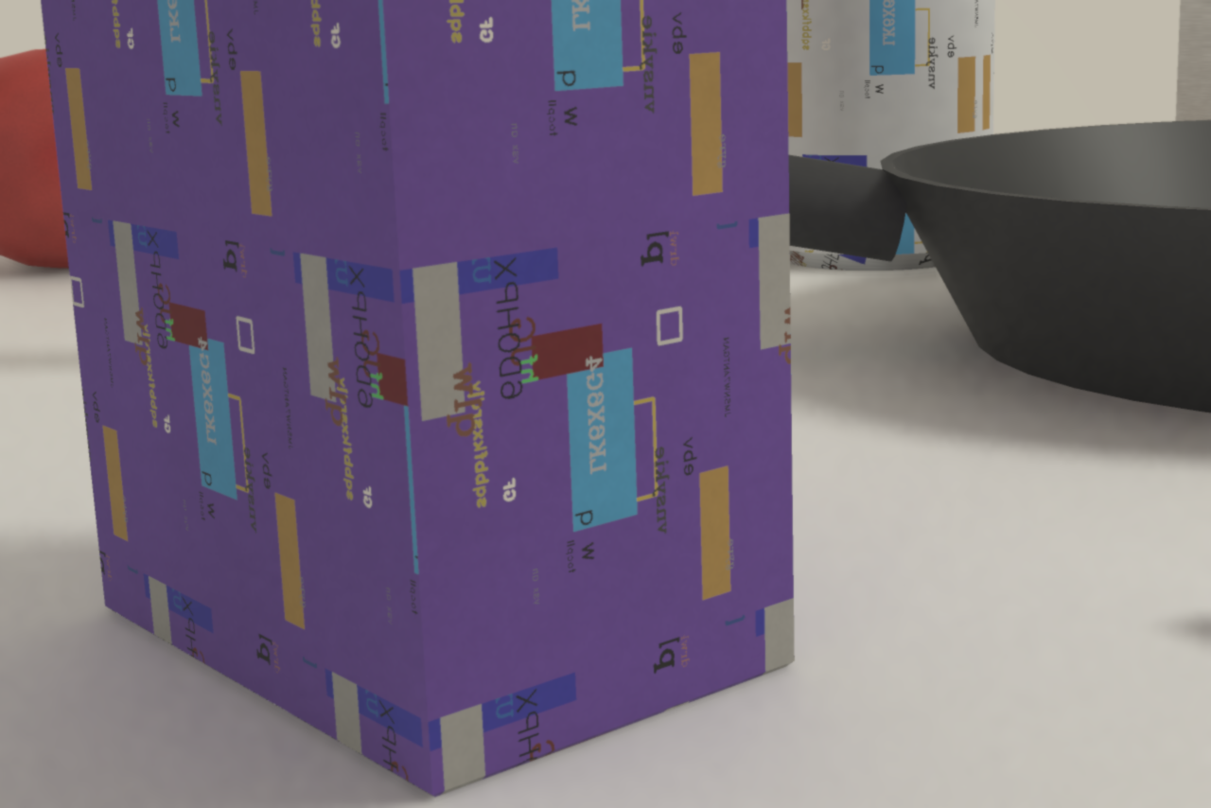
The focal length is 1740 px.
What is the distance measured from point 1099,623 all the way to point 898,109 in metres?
0.320

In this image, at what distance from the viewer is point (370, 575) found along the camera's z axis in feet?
0.651

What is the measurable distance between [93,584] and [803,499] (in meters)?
0.122

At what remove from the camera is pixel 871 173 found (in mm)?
419

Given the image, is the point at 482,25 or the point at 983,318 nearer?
the point at 482,25

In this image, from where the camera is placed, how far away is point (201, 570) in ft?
0.768

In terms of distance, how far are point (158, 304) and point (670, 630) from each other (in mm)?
80

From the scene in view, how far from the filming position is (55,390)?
0.422m

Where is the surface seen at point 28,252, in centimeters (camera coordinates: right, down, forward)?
(-20.1, -5.3, 60.4)

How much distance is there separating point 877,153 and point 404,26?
14.98 inches

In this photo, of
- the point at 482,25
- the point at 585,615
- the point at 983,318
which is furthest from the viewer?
the point at 983,318

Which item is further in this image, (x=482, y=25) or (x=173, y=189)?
(x=173, y=189)

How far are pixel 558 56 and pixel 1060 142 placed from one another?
1.176 ft

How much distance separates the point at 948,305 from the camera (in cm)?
49.2

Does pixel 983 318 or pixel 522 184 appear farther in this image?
pixel 983 318

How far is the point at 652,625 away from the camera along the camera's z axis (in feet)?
0.701

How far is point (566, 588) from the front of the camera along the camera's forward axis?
0.204 metres

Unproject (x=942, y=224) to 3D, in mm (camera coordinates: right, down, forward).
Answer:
(77, -41, 394)

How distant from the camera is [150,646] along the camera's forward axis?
0.248 meters

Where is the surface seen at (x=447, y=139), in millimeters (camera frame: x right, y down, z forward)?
(-17, -28, 184)

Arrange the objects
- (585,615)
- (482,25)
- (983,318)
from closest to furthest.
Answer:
(482,25)
(585,615)
(983,318)

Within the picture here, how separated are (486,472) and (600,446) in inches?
0.64

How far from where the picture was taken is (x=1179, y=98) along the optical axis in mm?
1758
